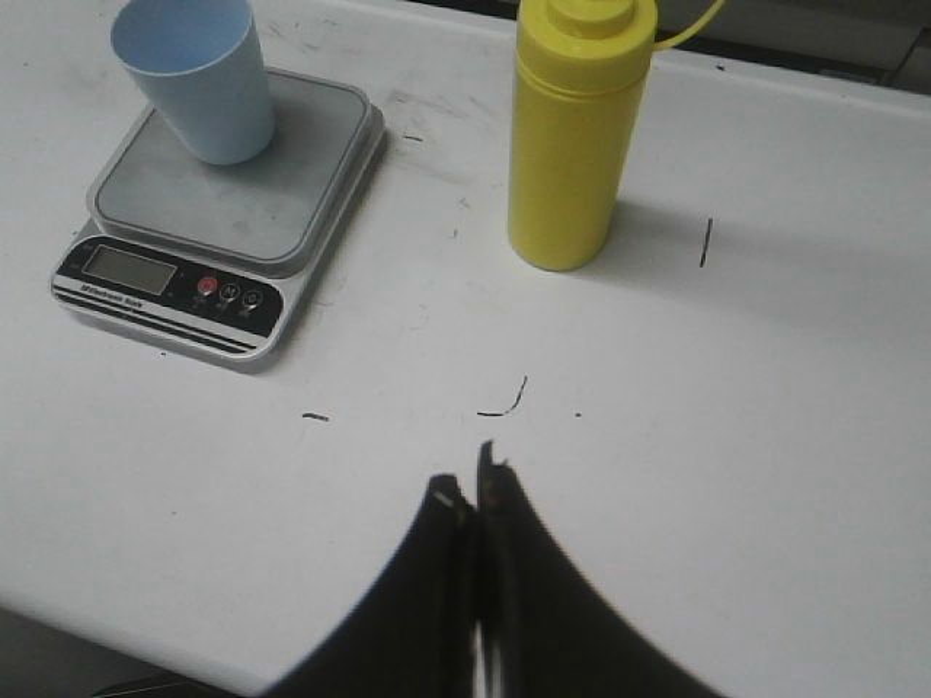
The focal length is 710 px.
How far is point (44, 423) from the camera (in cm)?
40.8
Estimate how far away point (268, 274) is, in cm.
42.3
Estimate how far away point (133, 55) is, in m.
0.387
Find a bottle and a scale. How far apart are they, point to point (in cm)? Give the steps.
Bottle: pixel (584, 50), depth ≈ 30.7 cm
Scale: pixel (198, 258), depth ≈ 42.9 cm
Gap in the image plane ≈ 22.3 cm
Depth gap = 42.9 − 30.7 = 12.2 cm
Distance = √(gap in the image plane² + depth gap²) = √(22.3² + 12.2²) = 25.4 cm
